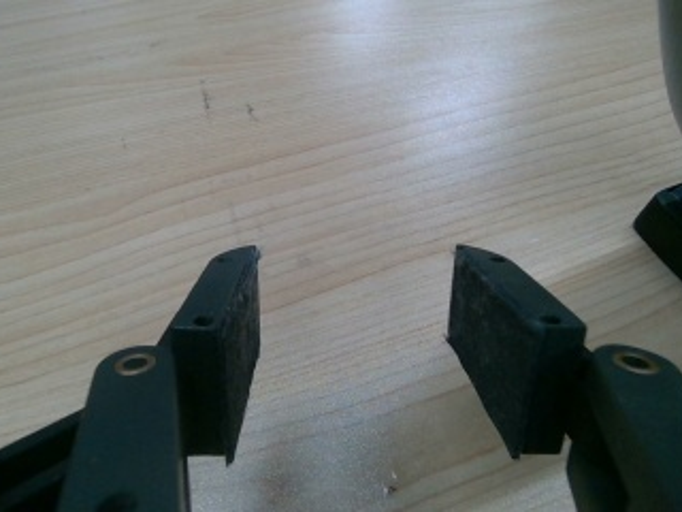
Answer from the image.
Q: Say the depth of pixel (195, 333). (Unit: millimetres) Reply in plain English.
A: The camera is separated from pixel (195, 333) by 72 mm.
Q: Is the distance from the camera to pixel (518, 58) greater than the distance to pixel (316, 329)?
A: Yes
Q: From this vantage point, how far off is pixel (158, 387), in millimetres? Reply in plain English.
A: The camera is separated from pixel (158, 387) by 62 mm.
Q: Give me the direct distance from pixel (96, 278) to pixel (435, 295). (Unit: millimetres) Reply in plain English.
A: Pixel (435, 295) lies at a distance from pixel (96, 278) of about 124 mm.
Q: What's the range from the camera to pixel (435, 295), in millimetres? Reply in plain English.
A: Pixel (435, 295) is at a depth of 162 mm.
